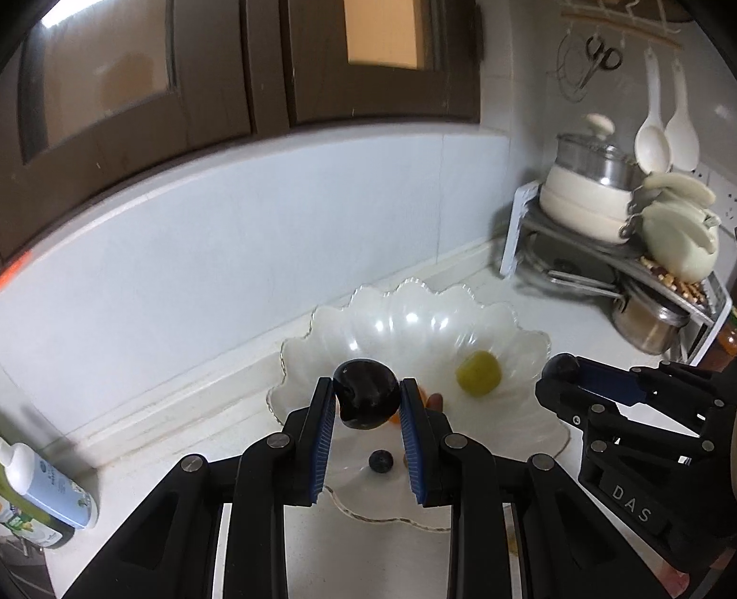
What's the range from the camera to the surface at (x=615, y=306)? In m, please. 0.365m
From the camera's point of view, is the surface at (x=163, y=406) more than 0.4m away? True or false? false
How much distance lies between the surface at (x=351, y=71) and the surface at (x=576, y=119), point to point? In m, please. 0.442m
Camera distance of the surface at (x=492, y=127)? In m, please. 0.429m
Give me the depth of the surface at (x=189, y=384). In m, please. 0.270m
